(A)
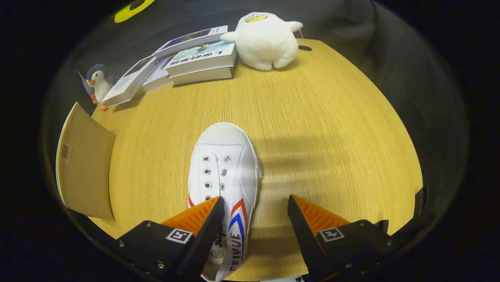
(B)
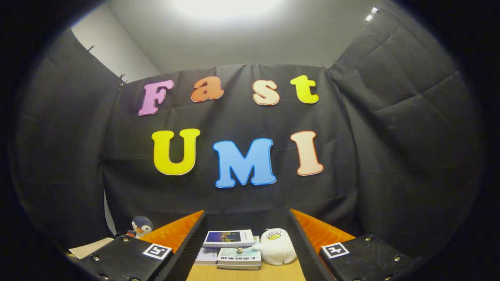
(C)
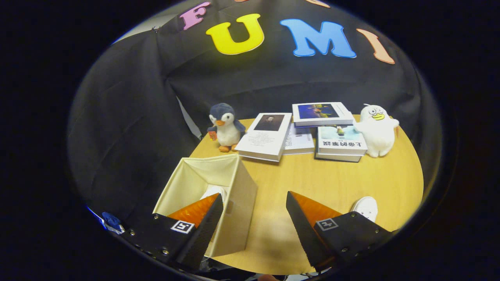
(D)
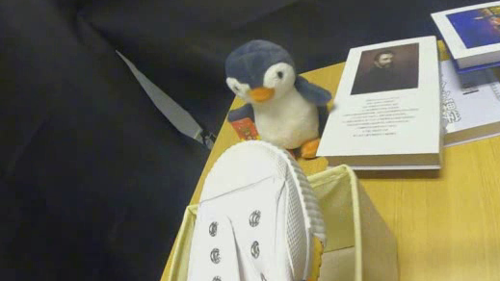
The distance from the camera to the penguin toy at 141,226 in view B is 47 centimeters.
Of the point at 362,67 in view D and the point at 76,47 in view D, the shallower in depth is the point at 362,67 in view D.
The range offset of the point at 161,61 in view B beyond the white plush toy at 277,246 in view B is 164 centimeters.
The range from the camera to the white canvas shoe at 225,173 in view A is 16 centimeters.
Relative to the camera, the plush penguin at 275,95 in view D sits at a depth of 47 centimeters.
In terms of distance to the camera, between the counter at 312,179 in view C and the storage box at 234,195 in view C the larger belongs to the counter.
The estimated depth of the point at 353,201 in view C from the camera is 25 centimeters.
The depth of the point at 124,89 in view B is 102 centimeters.
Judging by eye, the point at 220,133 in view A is 18 centimeters from the camera.
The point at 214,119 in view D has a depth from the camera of 115 centimeters.
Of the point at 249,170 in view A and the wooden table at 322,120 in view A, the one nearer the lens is the point at 249,170 in view A.
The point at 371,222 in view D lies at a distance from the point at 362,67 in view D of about 37 centimeters.
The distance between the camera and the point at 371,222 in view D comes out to 25 centimeters.
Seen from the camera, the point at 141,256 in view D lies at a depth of 88 centimeters.
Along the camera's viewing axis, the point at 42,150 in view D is 70 centimeters out.
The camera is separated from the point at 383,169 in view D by 39 centimeters.
